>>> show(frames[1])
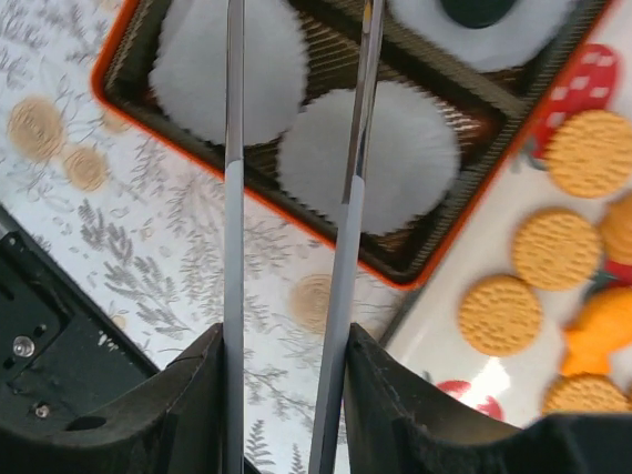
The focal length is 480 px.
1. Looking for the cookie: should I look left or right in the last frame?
right
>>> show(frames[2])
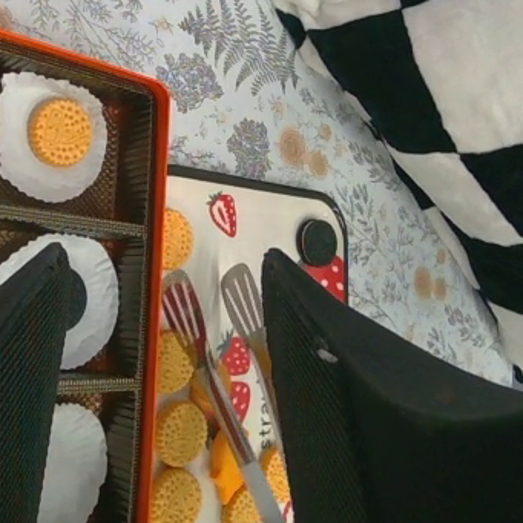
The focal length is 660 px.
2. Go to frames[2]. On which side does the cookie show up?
left
